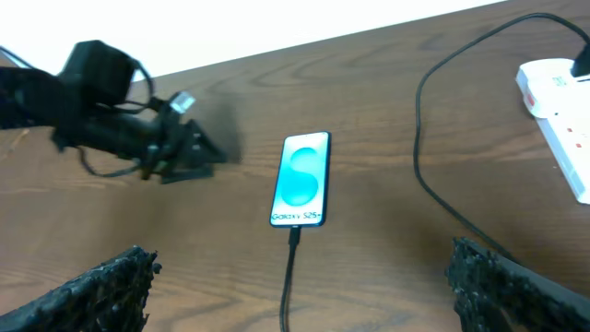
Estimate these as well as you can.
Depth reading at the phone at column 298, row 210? 40.0 cm
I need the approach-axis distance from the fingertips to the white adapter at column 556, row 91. 26.2 cm
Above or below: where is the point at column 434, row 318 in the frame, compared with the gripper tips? Below
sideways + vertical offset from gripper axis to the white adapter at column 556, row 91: Right 29.0 cm / up 0.9 cm
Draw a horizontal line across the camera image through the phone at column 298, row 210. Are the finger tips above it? No
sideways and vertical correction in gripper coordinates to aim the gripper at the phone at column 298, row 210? Right 0.6 cm / down 15.0 cm
